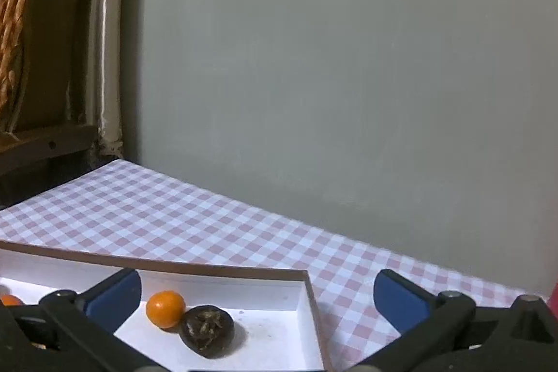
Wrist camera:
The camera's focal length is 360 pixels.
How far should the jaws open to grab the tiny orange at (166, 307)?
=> It's about 2.9 centimetres across.
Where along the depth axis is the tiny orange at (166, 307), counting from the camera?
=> It's about 26.2 centimetres away.
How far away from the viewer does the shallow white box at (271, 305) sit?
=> Maybe 29.7 centimetres.
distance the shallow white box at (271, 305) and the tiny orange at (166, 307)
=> The distance is about 9.0 centimetres.
